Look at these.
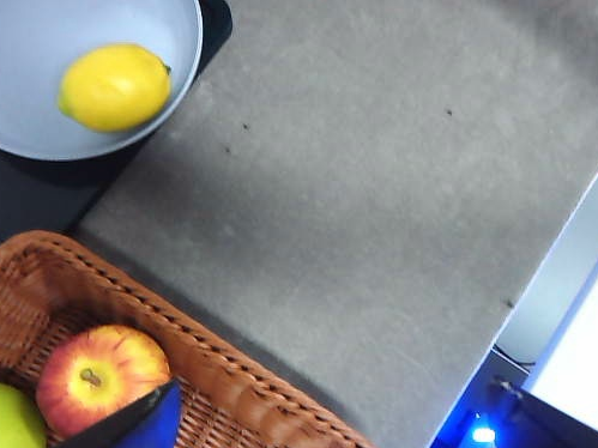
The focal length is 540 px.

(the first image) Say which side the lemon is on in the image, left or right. Left.
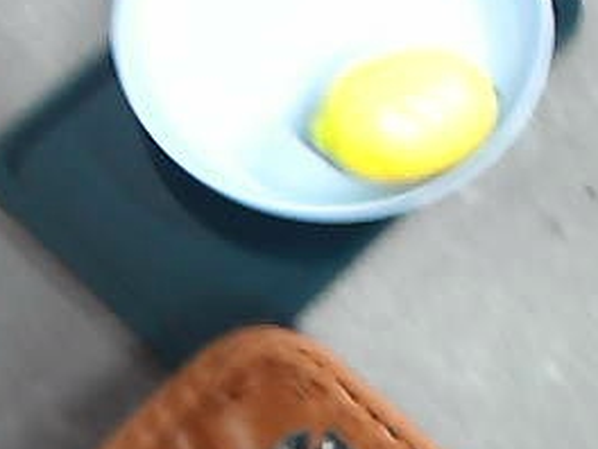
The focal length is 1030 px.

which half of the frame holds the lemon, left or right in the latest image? Right.
